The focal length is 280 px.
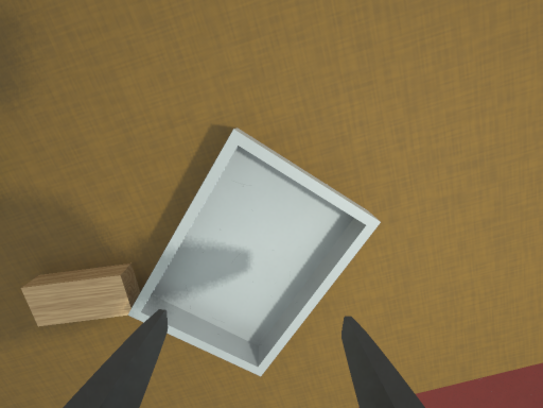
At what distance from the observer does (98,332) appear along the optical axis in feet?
0.664

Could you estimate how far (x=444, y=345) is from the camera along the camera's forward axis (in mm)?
214

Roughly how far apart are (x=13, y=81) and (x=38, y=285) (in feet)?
0.392

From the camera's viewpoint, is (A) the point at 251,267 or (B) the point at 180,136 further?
(A) the point at 251,267

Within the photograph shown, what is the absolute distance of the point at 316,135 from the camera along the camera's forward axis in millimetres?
166

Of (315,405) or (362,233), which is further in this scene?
(315,405)

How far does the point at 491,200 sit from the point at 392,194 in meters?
0.065

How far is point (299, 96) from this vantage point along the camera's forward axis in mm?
159

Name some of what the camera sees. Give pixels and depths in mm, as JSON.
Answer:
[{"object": "tray", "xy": [252, 255], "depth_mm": 184}, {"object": "block", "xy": [82, 294], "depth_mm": 176}]

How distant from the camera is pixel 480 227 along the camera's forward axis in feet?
0.612

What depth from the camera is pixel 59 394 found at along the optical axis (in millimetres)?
218

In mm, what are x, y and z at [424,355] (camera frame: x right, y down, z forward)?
(119, 117, 217)

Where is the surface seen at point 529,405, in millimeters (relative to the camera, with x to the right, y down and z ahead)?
(1321, 1028, 1429)

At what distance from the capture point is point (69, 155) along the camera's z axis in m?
0.166

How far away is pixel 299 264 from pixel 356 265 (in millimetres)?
40

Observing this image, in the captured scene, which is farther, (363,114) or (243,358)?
(243,358)

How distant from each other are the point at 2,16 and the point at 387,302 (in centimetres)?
28.5

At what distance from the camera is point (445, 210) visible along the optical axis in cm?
18.2
